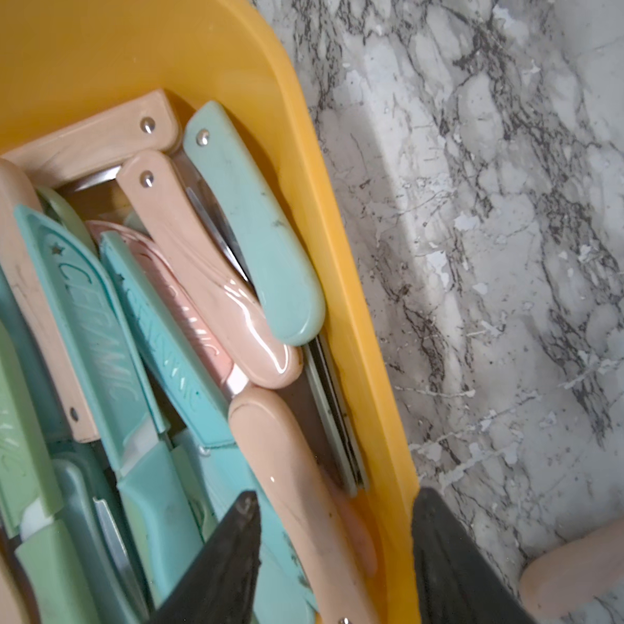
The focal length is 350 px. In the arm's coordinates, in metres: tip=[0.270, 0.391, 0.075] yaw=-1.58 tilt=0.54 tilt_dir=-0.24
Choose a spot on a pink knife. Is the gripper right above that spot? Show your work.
Pink knife: at (283, 461)
Where the gripper would land: (316, 468)
Error right in the picture ≈ -0.011 m
Error up in the picture ≈ 0.002 m
Picture right, in the arm's axes = (cos(yaw), sin(yaw)) = (cos(-1.58), sin(-1.58)) = (-0.009, -1.000)
Picture up, in the arm's axes = (-sin(yaw), cos(yaw)) = (1.000, -0.009)
Move = error right · picture right + error up · picture up = -0.011 · (-0.009, -1.000) + 0.002 · (1.000, -0.009) = (0.002, 0.011) m
Target = tip + move = (0.270, 0.391) + (0.002, 0.011) = (0.272, 0.402) m
Length of the move = √(0.002² + 0.011²) = 0.011 m
Lined up (within 0.02 m)? 0.011 < 0.02, so yes
